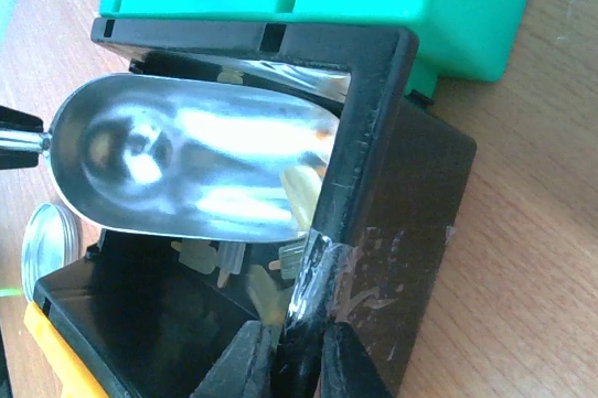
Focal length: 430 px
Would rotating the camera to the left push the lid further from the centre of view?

No

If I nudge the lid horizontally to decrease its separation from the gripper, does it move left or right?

Right

